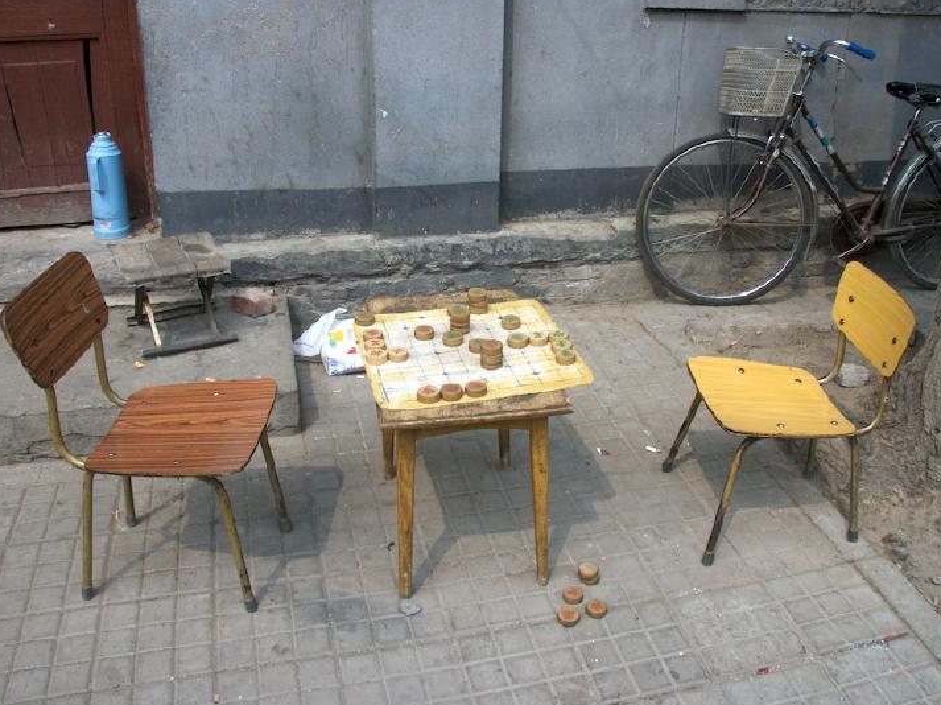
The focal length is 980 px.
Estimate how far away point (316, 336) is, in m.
5.07
